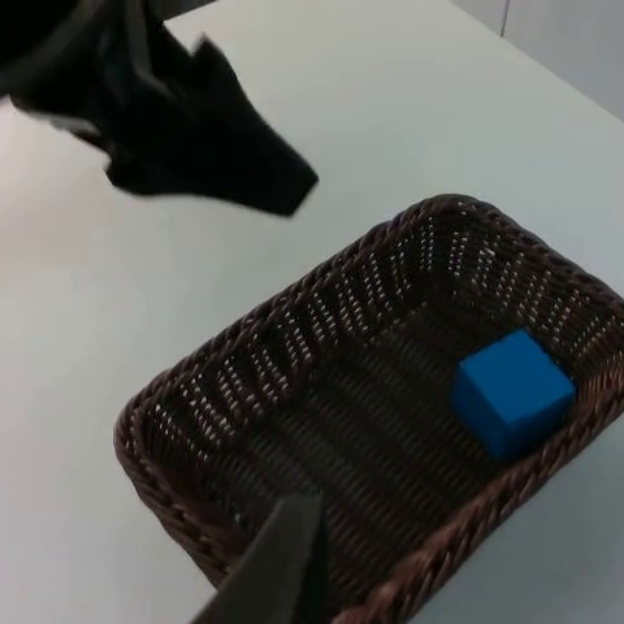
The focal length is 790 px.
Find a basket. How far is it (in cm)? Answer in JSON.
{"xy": [319, 395], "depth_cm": 51.7}
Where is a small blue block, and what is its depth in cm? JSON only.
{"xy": [512, 397], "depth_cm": 45.5}
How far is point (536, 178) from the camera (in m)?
0.65
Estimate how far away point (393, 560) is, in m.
0.45
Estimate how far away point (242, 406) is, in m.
0.49
